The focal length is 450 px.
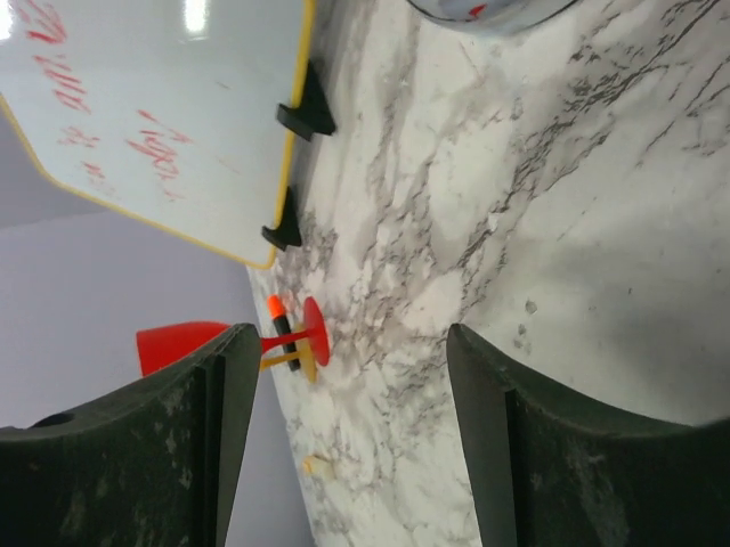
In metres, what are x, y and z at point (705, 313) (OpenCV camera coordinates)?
(0.085, 0.009, 0.112)

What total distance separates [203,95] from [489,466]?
324 millimetres

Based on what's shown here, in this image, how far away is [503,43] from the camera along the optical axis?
157 millimetres

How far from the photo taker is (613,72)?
0.401ft

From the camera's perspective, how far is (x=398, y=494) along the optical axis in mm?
342

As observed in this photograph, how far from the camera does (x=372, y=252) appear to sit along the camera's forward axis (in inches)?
11.79

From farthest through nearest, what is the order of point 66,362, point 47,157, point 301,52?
point 66,362 > point 47,157 > point 301,52

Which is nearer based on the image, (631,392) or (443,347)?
(631,392)

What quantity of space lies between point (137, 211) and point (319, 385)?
28.5 centimetres

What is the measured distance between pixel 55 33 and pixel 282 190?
19.6 centimetres

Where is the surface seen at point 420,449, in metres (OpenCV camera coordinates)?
(0.034, 0.112, 0.290)

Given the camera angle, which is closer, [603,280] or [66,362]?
[603,280]

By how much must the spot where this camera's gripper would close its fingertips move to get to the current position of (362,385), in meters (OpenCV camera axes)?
(0.001, 0.071, 0.222)

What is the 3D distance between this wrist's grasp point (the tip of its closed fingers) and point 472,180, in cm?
8.7

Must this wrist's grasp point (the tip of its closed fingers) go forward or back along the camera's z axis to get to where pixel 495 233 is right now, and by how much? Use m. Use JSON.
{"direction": "forward", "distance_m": 0.032}

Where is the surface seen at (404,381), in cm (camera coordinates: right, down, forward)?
(2.3, 6.8, 29.2)

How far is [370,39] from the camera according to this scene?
9.64 inches

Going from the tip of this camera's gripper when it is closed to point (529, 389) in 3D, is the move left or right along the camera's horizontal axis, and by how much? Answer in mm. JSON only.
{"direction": "right", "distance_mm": 38}

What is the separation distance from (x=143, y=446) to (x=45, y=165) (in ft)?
1.75

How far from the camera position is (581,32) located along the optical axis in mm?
129

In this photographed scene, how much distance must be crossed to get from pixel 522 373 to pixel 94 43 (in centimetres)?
37.0

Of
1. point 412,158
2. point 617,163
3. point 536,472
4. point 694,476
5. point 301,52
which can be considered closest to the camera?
point 694,476

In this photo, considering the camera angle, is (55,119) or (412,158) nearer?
(412,158)

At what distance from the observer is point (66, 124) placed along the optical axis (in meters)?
0.41

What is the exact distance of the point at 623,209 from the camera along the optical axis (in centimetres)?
12.7

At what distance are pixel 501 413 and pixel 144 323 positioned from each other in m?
0.89

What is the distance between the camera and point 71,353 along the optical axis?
0.80m
